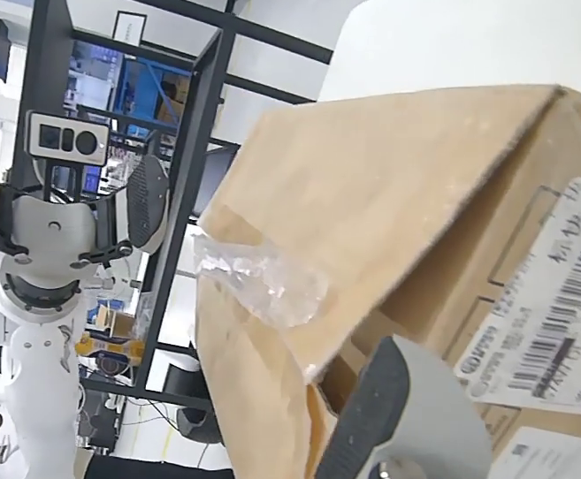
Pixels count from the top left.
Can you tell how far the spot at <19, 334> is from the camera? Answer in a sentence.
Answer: The depth is 35.1 centimeters.
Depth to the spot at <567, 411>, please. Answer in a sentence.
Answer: That's 20.3 centimeters.
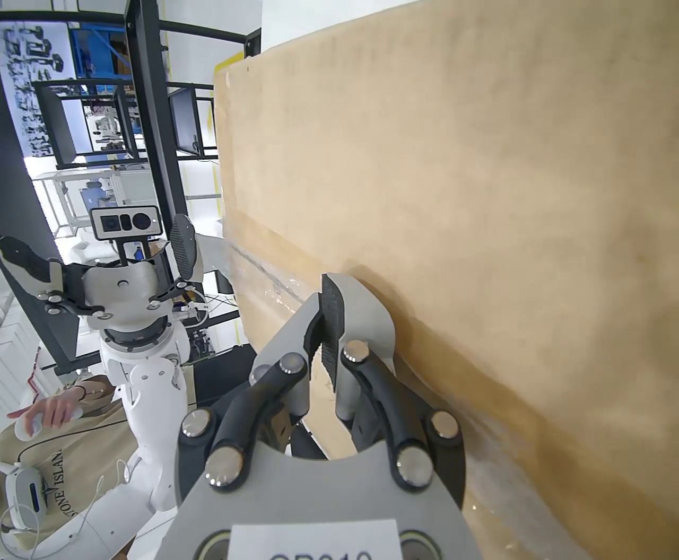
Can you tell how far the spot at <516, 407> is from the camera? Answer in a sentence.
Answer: The depth is 8.0 centimeters.
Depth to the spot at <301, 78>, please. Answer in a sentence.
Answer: That's 11.0 centimeters.
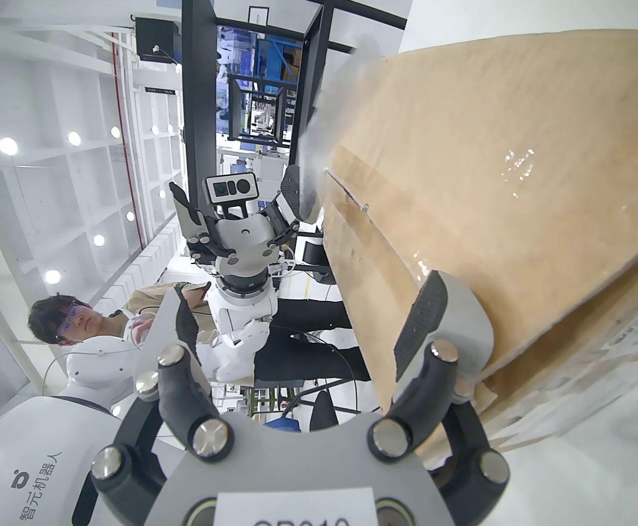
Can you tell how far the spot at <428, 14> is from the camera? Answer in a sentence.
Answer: The depth is 41.1 centimeters.
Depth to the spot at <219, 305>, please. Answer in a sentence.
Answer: That's 34.3 centimeters.
